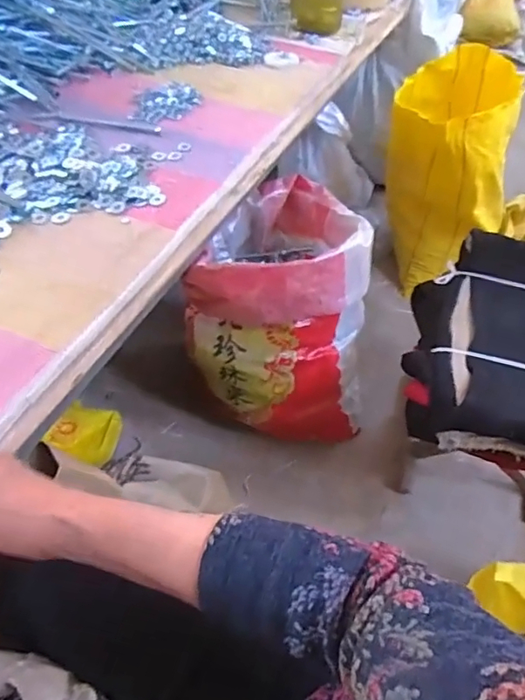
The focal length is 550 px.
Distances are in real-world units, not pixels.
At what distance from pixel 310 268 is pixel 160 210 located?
0.669ft

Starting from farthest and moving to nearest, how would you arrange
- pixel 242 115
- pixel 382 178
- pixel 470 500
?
pixel 382 178 > pixel 470 500 > pixel 242 115

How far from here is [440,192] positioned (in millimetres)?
1086

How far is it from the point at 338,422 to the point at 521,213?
0.69 m

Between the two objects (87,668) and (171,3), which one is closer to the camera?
(87,668)

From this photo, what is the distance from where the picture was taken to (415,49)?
1.13m

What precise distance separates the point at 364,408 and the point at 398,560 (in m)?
0.75

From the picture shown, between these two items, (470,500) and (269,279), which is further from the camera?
(470,500)

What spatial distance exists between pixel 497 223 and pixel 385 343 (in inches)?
14.18

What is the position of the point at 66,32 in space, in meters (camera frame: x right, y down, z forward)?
(-0.310, -0.511, 0.924)

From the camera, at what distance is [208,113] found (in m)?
0.85

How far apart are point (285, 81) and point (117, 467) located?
2.137 ft

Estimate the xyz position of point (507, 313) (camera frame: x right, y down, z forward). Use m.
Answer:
(0.361, -0.053, 0.767)

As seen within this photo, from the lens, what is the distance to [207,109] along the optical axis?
850 millimetres

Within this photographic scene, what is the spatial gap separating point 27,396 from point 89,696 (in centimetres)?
25.1

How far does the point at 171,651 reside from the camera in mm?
422

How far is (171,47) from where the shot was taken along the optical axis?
37.41 inches

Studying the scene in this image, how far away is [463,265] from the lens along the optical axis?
0.89 metres

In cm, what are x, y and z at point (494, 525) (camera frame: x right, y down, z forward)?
(40.9, 30.8, 91.6)

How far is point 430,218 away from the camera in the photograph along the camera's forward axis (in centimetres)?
117.6

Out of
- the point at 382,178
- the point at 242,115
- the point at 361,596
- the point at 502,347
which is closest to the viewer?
the point at 361,596

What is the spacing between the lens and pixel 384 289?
4.251ft

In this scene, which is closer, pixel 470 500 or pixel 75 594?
pixel 75 594
